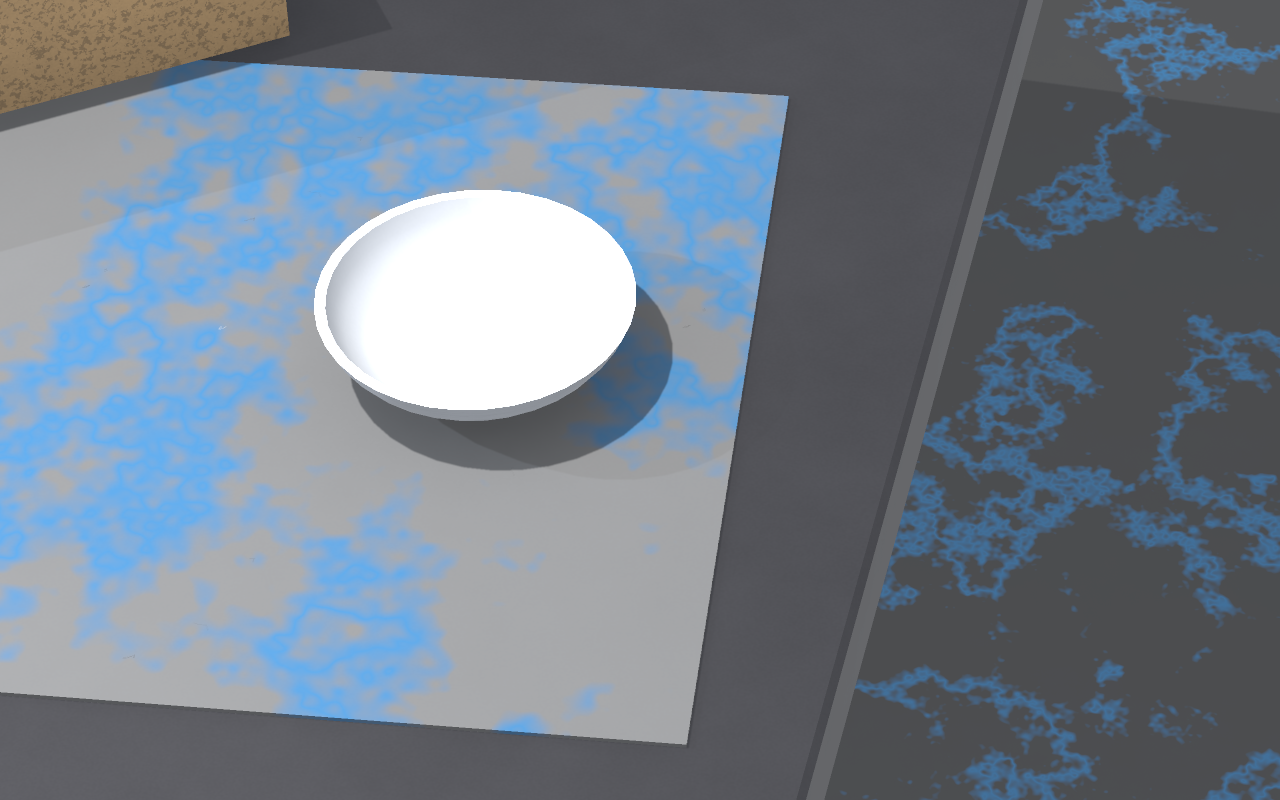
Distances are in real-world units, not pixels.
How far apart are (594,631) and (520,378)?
0.091 meters

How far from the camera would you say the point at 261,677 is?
117.4 cm

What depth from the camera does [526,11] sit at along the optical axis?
4.462 ft

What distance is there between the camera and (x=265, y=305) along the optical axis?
1272 millimetres

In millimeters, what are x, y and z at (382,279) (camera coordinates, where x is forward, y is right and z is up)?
(1264, -69, 33)

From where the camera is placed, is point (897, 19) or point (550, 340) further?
point (897, 19)

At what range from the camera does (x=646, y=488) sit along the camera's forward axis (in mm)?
1218

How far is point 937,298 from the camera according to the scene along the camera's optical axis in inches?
49.94

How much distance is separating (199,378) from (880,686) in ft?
3.921

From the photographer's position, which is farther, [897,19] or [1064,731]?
[1064,731]

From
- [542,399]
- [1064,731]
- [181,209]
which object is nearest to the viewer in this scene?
[542,399]

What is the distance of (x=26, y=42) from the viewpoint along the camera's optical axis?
4.326 feet

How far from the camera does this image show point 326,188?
1.305 m

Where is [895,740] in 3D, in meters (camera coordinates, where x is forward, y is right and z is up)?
(2.385, 0.130, -0.174)

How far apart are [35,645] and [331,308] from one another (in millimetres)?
127

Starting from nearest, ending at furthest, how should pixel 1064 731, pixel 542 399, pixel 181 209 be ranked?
pixel 542 399 → pixel 181 209 → pixel 1064 731

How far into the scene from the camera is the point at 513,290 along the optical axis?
1.267 meters

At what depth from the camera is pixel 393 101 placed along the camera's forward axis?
52.41 inches

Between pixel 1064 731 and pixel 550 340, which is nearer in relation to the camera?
pixel 550 340

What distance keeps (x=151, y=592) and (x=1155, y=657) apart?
1.289m

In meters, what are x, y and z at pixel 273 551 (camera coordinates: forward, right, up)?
(1.205, -0.094, -0.039)

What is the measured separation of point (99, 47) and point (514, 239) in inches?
5.69

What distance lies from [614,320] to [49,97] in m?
0.198
